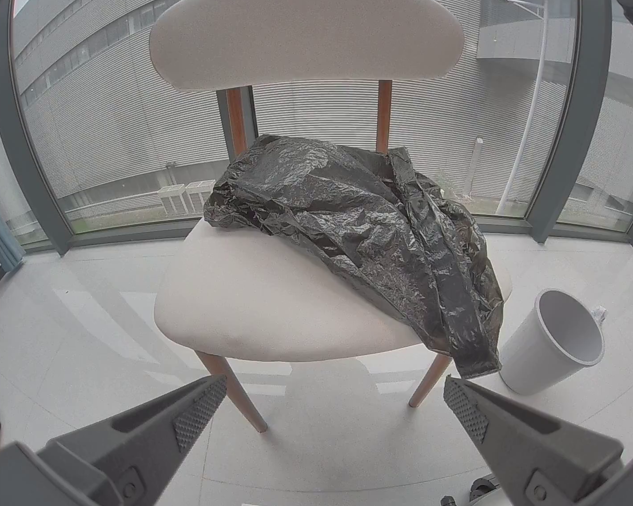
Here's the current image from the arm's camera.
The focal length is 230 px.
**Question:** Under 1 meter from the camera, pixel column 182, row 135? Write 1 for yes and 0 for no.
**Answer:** 1

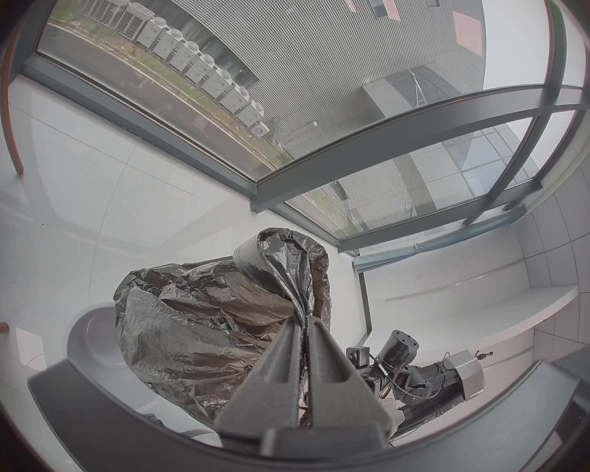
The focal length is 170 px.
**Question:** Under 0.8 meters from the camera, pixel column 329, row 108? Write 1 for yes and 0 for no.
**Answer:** 1

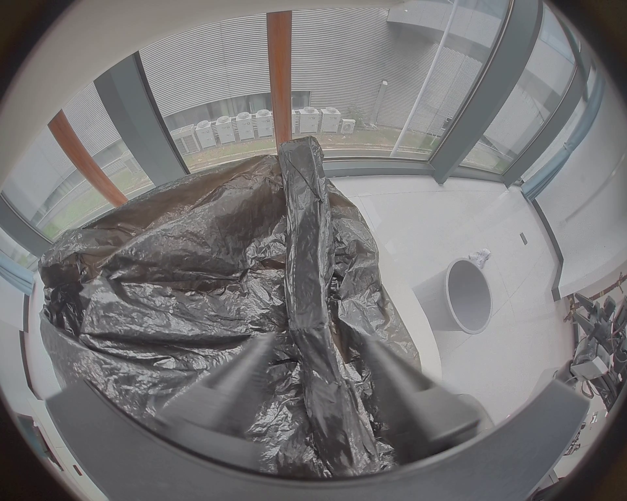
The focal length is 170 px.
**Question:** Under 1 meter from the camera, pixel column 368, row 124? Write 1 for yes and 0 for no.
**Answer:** 1

